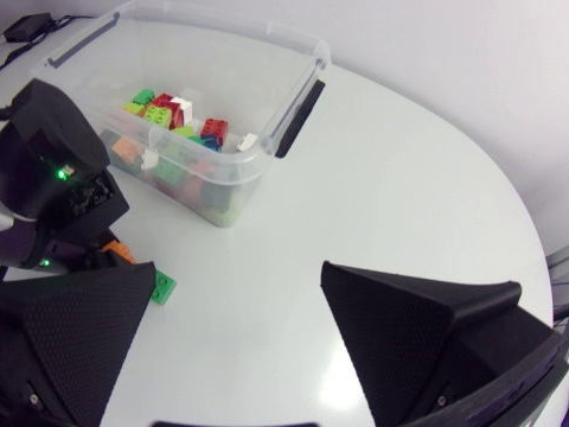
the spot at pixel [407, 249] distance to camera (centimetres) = 35.3
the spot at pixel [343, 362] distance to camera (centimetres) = 27.8
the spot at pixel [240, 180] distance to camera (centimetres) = 16.0
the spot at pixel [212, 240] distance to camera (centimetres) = 31.0
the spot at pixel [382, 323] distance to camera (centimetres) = 6.9
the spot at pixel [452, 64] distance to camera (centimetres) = 40.6
